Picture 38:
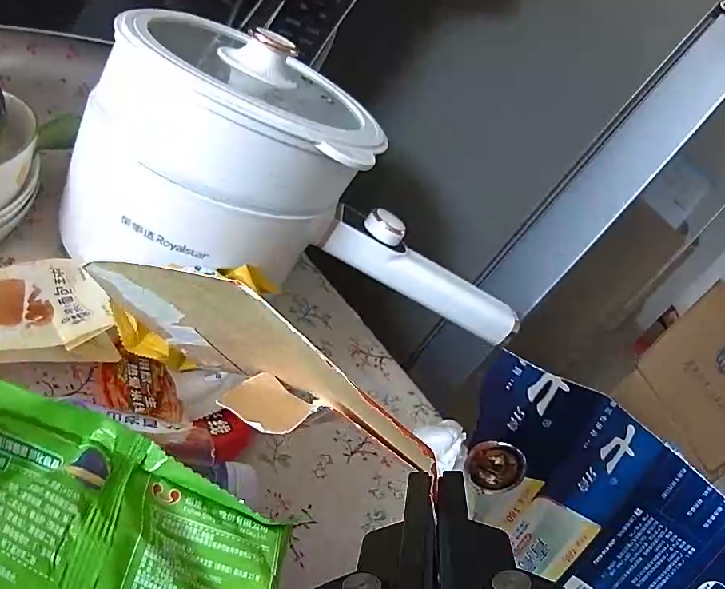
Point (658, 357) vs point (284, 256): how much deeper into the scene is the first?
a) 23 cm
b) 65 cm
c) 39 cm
b
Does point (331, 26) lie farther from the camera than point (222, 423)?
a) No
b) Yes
b
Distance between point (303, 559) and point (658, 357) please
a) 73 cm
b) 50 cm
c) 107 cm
c
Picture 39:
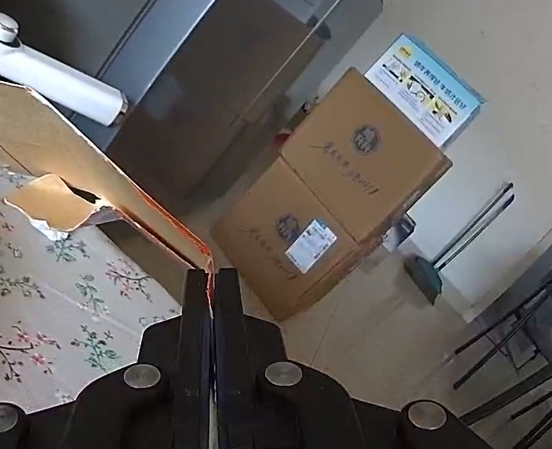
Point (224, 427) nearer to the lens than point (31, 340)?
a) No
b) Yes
b
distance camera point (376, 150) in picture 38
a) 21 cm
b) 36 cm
b
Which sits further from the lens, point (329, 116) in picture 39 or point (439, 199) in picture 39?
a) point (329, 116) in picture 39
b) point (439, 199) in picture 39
b
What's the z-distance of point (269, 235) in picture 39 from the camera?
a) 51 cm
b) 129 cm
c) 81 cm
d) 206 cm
b
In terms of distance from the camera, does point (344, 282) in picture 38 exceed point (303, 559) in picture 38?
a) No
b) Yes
b
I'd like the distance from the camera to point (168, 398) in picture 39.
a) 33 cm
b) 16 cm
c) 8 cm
c
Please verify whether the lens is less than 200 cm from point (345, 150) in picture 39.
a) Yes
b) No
a
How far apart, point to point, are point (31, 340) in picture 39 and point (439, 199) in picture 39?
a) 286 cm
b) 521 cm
a
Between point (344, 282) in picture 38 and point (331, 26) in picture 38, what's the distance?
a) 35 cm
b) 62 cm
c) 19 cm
a
